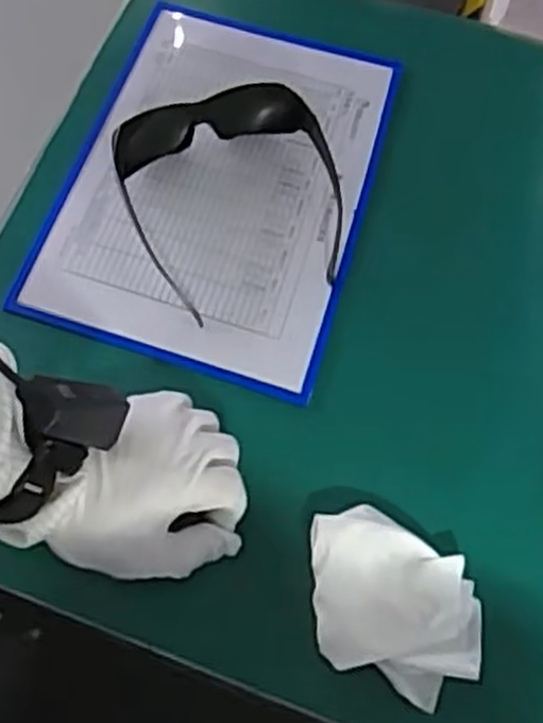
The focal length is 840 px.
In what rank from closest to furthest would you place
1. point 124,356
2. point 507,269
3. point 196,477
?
point 196,477
point 124,356
point 507,269

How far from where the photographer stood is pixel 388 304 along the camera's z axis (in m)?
0.696

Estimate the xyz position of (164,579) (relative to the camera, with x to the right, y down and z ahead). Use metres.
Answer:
(-0.064, 0.123, 0.526)

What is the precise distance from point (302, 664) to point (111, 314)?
0.805 feet

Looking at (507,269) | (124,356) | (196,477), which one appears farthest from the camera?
(507,269)

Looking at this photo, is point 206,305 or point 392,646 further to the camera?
point 206,305

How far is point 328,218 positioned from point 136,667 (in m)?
0.320

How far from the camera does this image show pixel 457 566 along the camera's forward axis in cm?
54.0

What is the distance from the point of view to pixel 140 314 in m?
0.589

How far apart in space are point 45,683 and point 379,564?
202 mm

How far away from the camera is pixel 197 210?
24.41 inches

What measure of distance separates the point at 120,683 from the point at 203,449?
13.5 centimetres

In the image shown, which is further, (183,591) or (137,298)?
(137,298)

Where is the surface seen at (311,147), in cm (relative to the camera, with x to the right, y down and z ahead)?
(3.2, -16.9, 64.1)

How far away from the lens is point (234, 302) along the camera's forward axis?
597 mm

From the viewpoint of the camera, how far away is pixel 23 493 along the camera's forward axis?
48.0 cm

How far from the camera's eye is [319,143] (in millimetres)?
629

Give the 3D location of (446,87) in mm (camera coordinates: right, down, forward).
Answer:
(155, -241, 715)

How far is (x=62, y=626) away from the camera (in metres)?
0.527

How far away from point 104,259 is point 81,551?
7.89 inches

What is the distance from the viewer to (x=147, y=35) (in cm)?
67.0

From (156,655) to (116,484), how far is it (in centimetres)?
10.3

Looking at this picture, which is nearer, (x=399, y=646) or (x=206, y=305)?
(x=399, y=646)
